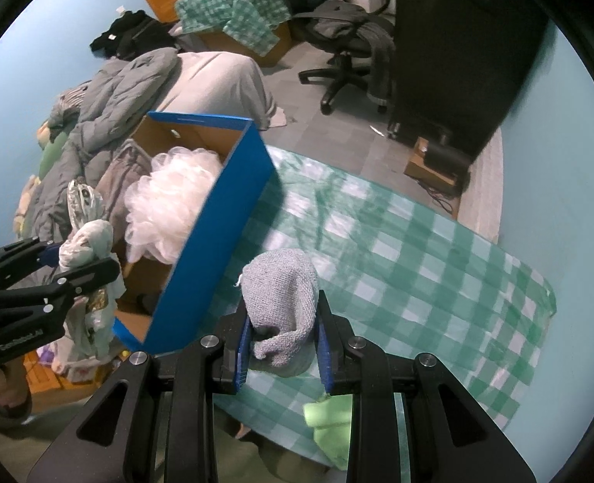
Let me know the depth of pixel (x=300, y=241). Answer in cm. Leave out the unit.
31.8
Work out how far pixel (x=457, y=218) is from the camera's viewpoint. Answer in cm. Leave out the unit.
91.3
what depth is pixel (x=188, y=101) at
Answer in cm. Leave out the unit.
81.6
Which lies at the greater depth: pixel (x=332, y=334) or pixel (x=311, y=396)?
pixel (x=311, y=396)
